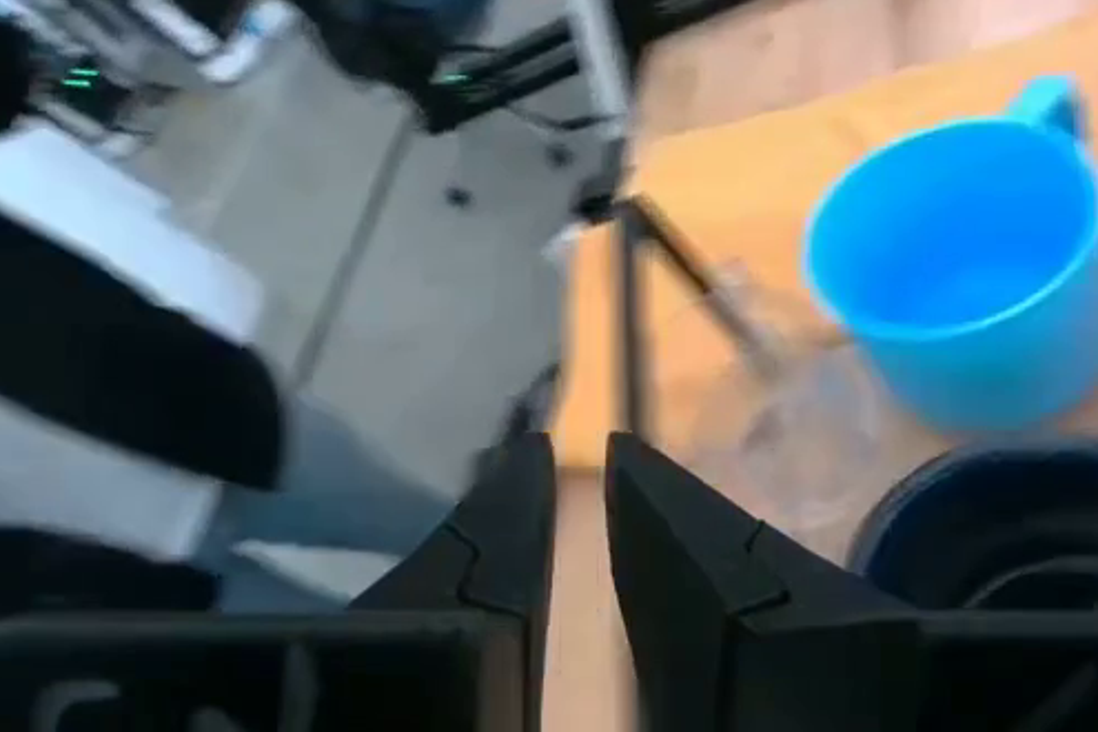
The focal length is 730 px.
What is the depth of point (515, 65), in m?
0.735
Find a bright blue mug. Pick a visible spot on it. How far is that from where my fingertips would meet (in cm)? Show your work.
Where the fingertips would meet: pixel (589, 460), depth ≈ 10.9 cm
Bright blue mug: pixel (957, 258), depth ≈ 28.0 cm
Forward = object depth − fingertip depth = 28.0 − 10.9 = 17.1 cm
Right of the fingertips ≈ 16.0 cm
Down from the fingertips ≈ -4.9 cm
Straight-line distance = √(forward² + right² + down²) = √(17.1² + 16.0² + (-4.9)²) = 23.9 cm
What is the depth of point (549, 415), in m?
0.458
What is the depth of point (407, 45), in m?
0.716
